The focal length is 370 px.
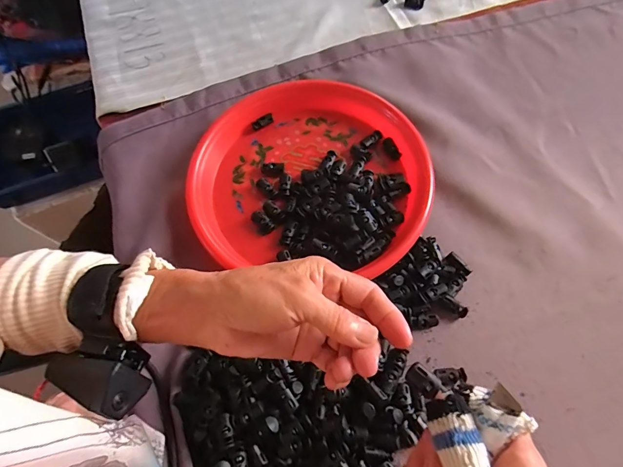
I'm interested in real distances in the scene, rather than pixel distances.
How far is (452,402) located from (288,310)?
102 millimetres

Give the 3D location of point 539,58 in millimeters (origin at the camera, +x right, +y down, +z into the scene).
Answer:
(297, -228, 481)

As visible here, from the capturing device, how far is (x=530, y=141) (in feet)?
1.41

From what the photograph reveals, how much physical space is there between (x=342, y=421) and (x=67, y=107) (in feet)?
2.90

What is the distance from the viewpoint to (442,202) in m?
0.41

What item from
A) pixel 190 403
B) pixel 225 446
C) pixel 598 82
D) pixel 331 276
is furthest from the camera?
pixel 598 82

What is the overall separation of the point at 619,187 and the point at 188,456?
0.50 metres

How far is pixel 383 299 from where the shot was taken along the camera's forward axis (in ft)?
0.79

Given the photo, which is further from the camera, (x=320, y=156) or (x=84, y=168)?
(x=84, y=168)

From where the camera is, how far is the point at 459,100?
0.45m

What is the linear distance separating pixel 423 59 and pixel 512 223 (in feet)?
0.80

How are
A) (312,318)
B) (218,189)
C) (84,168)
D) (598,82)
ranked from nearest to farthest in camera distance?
(312,318) → (218,189) → (598,82) → (84,168)

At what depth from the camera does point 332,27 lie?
525mm

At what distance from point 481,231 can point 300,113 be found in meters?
0.25

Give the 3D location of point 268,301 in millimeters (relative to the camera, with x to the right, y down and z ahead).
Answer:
(-25, 40, 214)

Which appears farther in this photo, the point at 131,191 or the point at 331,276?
the point at 131,191

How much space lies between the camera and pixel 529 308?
0.36m

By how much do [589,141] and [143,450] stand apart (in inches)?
21.10

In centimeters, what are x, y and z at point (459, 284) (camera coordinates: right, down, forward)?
(14.5, 5.1, 36.2)

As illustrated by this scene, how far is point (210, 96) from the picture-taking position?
0.47m

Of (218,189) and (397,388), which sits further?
(218,189)

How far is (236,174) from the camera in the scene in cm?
42.9

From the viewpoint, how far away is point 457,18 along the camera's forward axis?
51.7 centimetres
